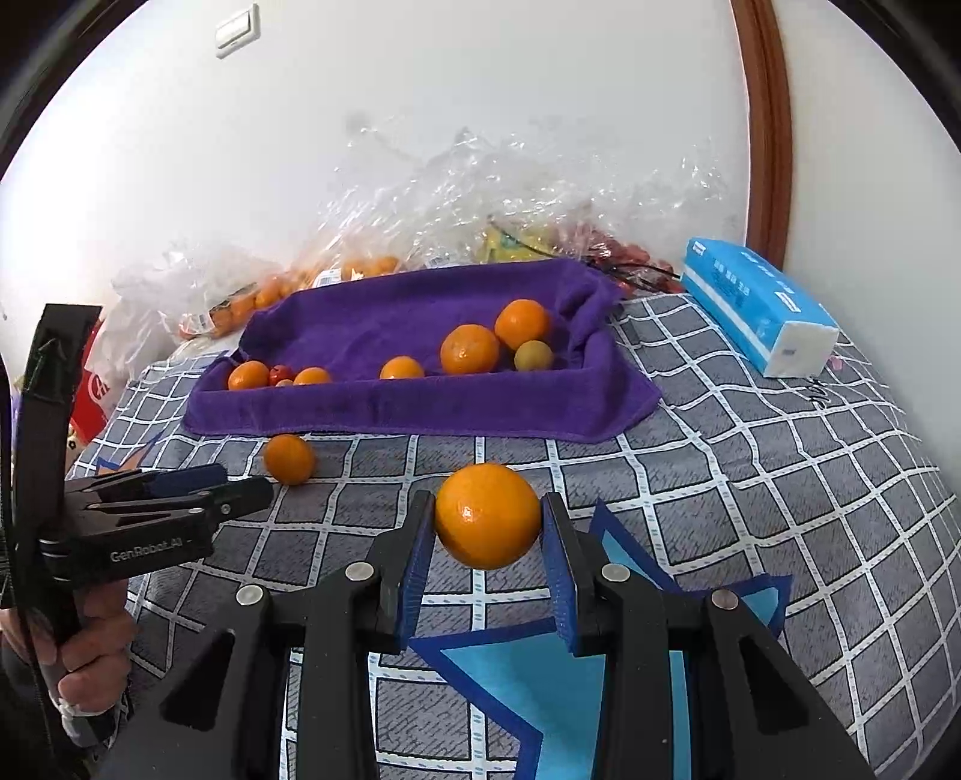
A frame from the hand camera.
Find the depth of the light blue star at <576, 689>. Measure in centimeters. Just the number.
10.8

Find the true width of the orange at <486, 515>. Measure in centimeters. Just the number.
3.3

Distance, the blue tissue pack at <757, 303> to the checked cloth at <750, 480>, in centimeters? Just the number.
14.8

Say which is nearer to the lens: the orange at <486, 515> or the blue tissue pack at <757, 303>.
orange

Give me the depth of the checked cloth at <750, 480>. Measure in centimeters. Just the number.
16.6

